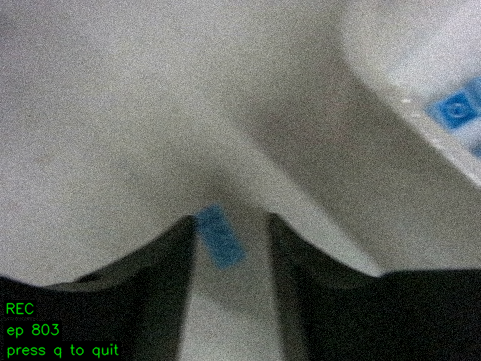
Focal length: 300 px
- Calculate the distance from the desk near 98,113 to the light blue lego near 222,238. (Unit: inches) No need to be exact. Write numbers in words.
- Four inches
